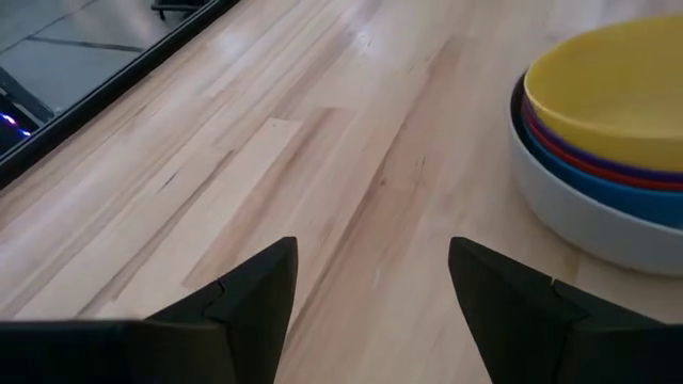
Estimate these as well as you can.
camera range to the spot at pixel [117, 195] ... 0.30 meters.
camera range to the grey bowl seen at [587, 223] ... 0.16 meters.
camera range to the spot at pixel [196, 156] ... 0.32 meters.
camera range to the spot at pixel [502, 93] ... 0.29 meters.
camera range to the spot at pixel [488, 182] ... 0.24 meters.
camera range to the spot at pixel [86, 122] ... 0.39 meters.
